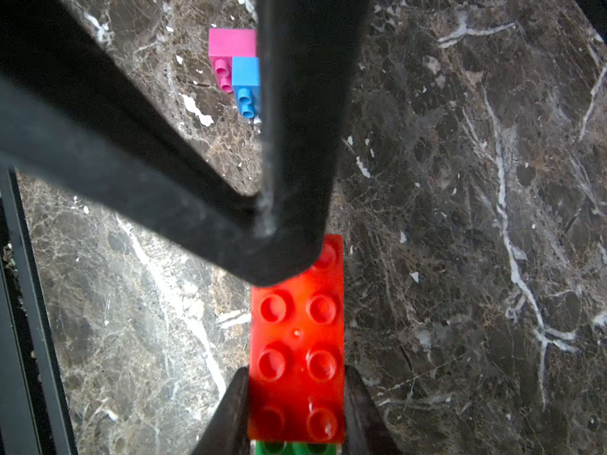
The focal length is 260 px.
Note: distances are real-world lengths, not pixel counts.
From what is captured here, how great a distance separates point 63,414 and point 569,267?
1.228 ft

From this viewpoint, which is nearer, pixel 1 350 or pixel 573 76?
pixel 1 350

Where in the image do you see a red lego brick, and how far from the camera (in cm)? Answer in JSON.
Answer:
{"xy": [298, 347], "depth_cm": 7.6}

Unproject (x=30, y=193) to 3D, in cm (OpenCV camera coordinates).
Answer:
(-19.6, -2.3, 17.4)

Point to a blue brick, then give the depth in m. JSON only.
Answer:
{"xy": [246, 75], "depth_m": 0.168}

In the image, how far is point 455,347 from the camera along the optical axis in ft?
0.617

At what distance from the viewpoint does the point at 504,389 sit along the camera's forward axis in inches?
7.37

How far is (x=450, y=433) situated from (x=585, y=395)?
105 millimetres

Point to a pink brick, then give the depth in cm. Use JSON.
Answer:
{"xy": [230, 43], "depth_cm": 17.0}

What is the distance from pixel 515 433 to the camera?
0.602 ft

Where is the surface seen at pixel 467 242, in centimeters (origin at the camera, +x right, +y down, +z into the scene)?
(12.4, 1.1, 20.0)

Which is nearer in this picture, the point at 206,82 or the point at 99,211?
the point at 99,211

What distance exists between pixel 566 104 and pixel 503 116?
5.7 centimetres

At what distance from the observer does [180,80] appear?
196mm

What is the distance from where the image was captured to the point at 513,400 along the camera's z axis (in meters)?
0.187

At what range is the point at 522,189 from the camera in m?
0.210

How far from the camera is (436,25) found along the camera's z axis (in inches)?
8.82

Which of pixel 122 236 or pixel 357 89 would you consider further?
pixel 357 89

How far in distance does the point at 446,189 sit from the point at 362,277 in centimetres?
9.3

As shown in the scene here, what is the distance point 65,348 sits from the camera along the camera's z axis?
162 mm

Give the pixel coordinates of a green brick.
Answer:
(293,449)
